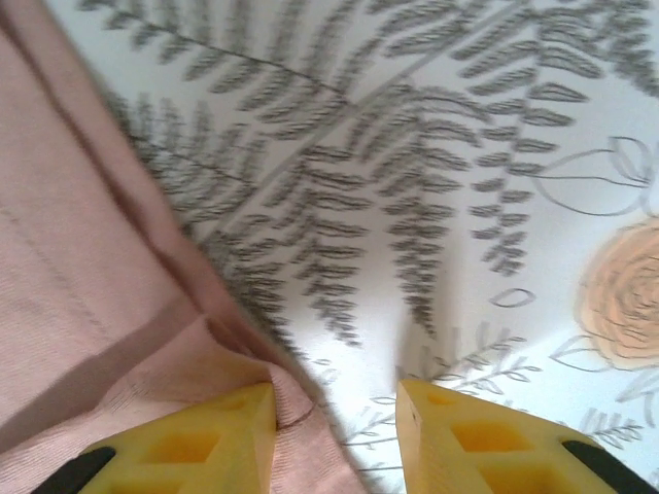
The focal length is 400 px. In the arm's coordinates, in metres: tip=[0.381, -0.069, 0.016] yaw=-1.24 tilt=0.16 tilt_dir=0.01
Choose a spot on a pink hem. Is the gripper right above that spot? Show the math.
Pink hem: pixel (114, 341)
Going straight down, the gripper lands at: (336, 389)
Gap right in the picture ≈ -0.050 m
Gap up in the picture ≈ 0.016 m
Picture right, in the arm's axes = (cos(yaw), sin(yaw)) = (cos(-1.24), sin(-1.24)) = (0.325, -0.946)
Picture up, in the arm's axes = (-sin(yaw), cos(yaw)) = (0.946, 0.325)
Move = gap right × picture right + gap up × picture up = -0.050 × (0.325, -0.946) + 0.016 × (0.946, 0.325) = (-0.001, 0.053) m
Target = tip + move = (0.381, -0.069) + (-0.001, 0.053) = (0.380, -0.016) m
Length of the move = √((-0.001)² + 0.053²) = 0.053 m
Lined up (within 0.02 m)? 0.053 ≥ 0.02, so no
